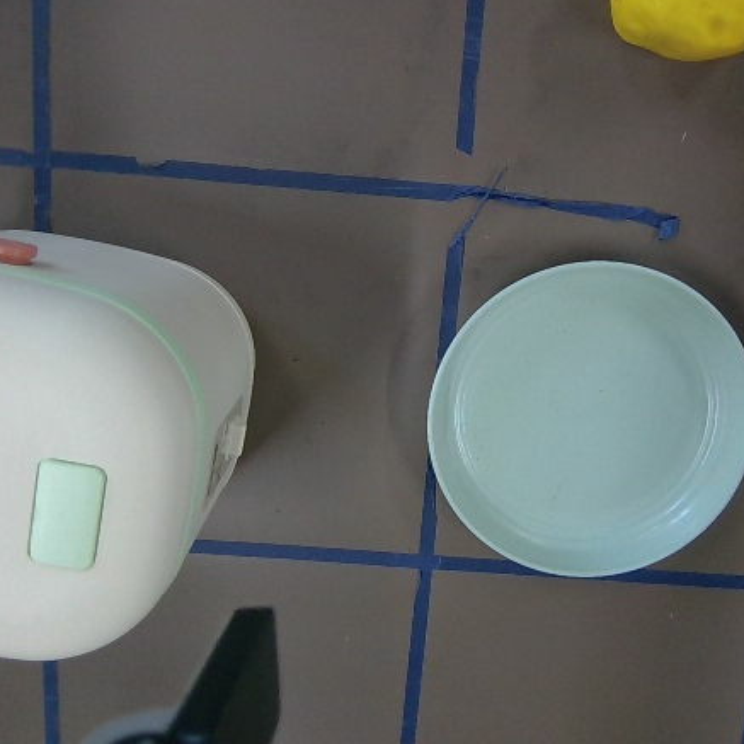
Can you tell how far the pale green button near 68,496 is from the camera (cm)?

30.8 cm

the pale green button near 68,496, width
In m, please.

0.025 m

